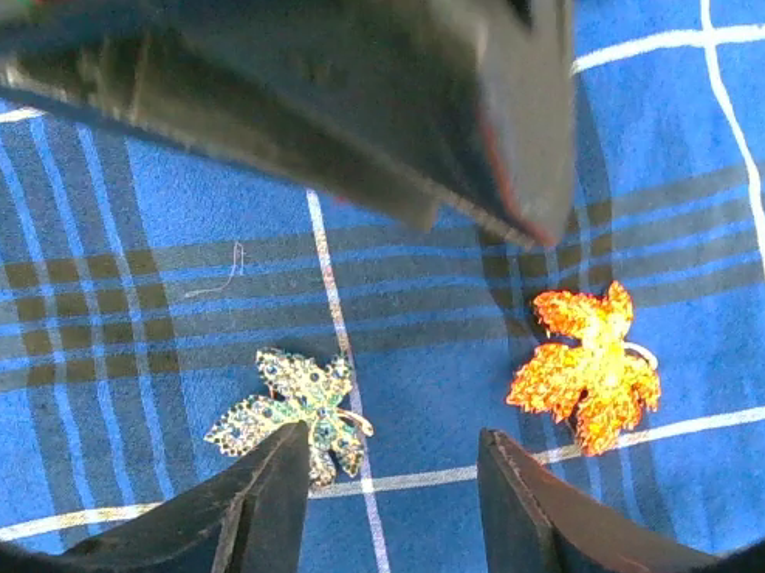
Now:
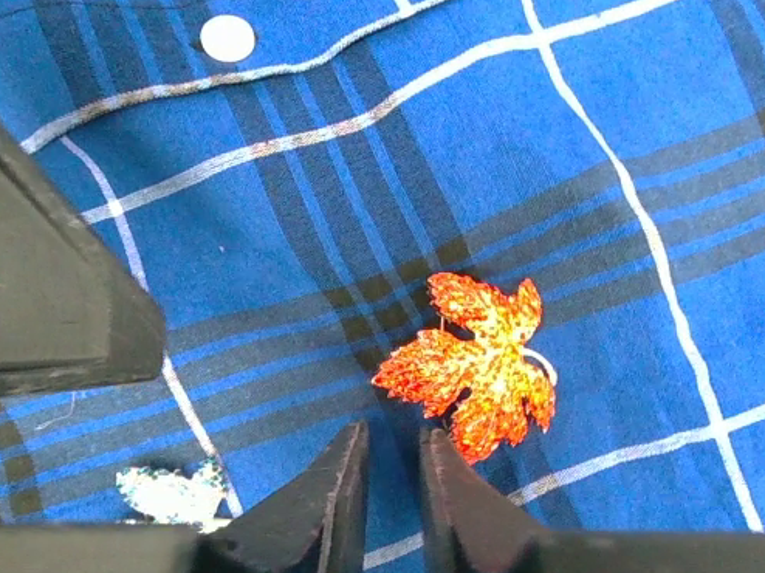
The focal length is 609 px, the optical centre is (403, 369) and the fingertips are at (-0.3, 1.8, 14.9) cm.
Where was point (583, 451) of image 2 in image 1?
[674, 414]
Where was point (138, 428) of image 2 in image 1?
[283, 314]
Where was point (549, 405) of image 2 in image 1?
[654, 386]
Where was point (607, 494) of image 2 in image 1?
[688, 454]
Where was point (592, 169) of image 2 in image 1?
[727, 167]
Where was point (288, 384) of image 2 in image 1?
[431, 301]
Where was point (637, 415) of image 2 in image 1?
[726, 388]
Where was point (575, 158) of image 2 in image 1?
[715, 154]
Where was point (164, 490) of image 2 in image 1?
[298, 374]
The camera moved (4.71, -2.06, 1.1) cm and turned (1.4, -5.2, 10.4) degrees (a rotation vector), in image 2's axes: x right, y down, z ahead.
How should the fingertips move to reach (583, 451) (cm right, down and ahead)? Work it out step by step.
Match in image 1: (674, 414)
Lens distortion: small
Without the rotation = (674, 414) rotated by (-1.4, 5.2, -10.4) degrees = (749, 374)
Parallax in x = 749 − 583 = 166 px
Pixels from centre = 749 − 403 = 346 px
Depth = (focal length × move right − pixels from centre × move ahead) ÷ parallax = (609 × 4.71 − 346 × 1.1) ÷ 166 = (2868.39 − 380.6) ÷ 166 = 2487.79 ÷ 166 = 15.0 cm
Right of the camera = (x − centre x) × depth ÷ focal length = (583 − 403) × 15.0 ÷ 609 = 4.4 cm
Down from the camera = (y − centre y) × depth ÷ focal length = (451 − 369) × 15.0 ÷ 609 = 2.0 cm
From the fingertips = (right, down, depth) − fingertips = (4.4, 2.0, 15.0) − (-0.3, 1.8, 14.9) = (4.7, 0.2, 0.1) cm
Is that point where the fingertips would close? maybe
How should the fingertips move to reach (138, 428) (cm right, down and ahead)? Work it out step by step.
Match in image 1: (283, 314)
Lens distortion: small
Without the rotation = (283, 314) rotated by (-1.4, 5.2, -10.4) degrees = (333, 347)
Parallax in x = 333 − 138 = 195 px
Pixels from centre = 333 − 403 = -70 px
Depth = (focal length × move right − pixels from centre × move ahead) ÷ parallax = (609 × 4.71 − (-70) × 1.1) ÷ 195 = (2868.39 − (-77)) ÷ 195 = 2945.39 ÷ 195 = 15.1 cm
Right of the camera = (x − centre x) × depth ÷ focal length = (138 − 403) × 15.1 ÷ 609 = -6.6 cm
Down from the camera = (y − centre y) × depth ÷ focal length = (428 − 369) × 15.1 ÷ 609 = 1.5 cm
From the fingertips = (right, down, depth) − fingertips = (-6.6, 1.5, 15.1) − (-0.3, 1.8, 14.9) = (-6.3, -0.3, 0.2) cm
Is that point where the fingertips would close? no
